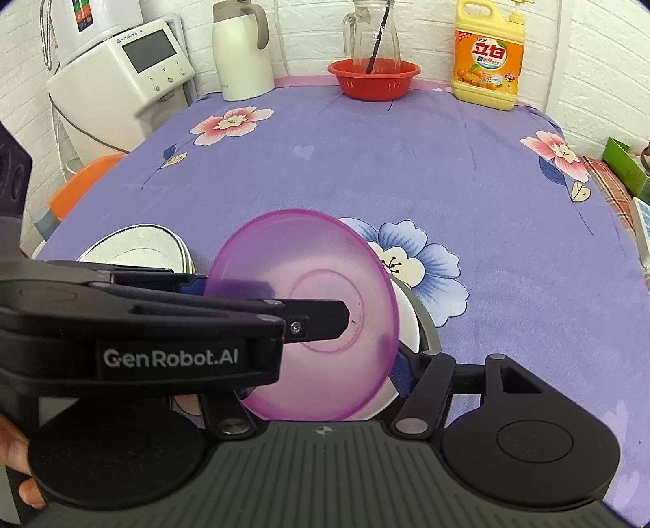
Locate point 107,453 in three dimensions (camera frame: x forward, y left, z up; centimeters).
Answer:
(3.7, 4.1, -3.6)

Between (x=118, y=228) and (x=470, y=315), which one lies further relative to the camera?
(x=118, y=228)

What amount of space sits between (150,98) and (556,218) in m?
0.827

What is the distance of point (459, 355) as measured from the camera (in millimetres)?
196

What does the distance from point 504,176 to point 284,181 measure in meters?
0.280

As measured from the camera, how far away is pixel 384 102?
1.687 ft

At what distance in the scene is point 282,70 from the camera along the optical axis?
2.188 feet

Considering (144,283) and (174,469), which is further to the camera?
(144,283)

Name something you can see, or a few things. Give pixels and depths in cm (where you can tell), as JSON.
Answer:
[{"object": "purple floral tablecloth", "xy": [365, 171], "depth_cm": 35.5}, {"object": "white kettle", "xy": [241, 53], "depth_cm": 53.0}, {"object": "red basket", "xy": [374, 79], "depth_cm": 47.1}, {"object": "yellow detergent bottle", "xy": [487, 61], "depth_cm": 42.8}, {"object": "white bowl", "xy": [406, 320]}, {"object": "purple bowl", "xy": [308, 284], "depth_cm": 14.8}]

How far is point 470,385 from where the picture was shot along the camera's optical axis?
0.080 meters

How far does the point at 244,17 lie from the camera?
0.478 m

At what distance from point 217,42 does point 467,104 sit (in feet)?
1.835

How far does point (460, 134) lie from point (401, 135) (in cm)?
10.1

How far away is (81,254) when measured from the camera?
0.316 meters

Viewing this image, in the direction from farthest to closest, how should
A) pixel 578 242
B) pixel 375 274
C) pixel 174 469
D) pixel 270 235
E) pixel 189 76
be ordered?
pixel 189 76, pixel 578 242, pixel 270 235, pixel 375 274, pixel 174 469

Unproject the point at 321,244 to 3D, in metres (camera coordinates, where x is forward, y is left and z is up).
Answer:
(0.141, 0.002, 0.009)

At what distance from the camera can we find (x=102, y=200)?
0.396 m

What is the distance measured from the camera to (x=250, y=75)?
0.577m
